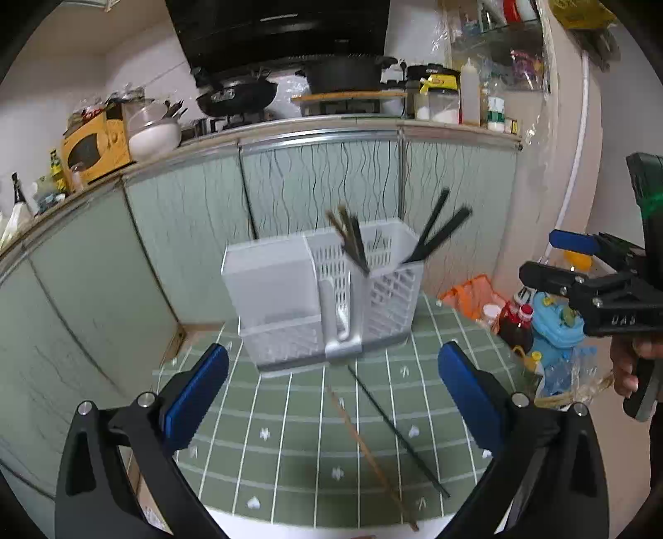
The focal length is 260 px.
- depth reading for the spot at pixel (348,489) (mm): 219
- the spot at pixel (361,443) depth (mm): 268
- the spot at pixel (141,362) → the spot at pixel (361,443) length (mm): 826
